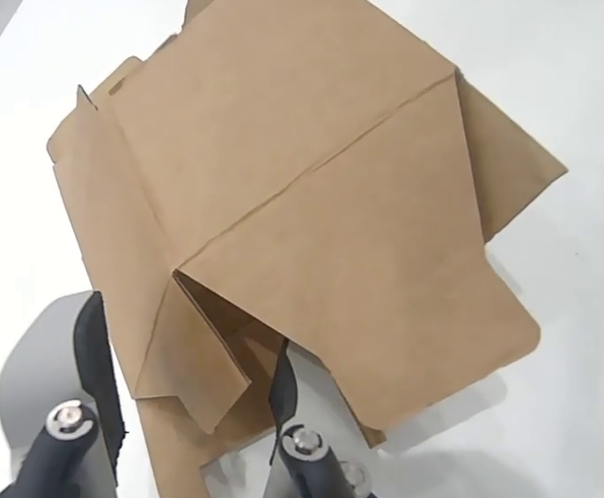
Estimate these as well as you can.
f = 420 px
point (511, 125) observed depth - 0.105 m
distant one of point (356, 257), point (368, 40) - point (368, 40)
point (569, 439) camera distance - 0.124 m
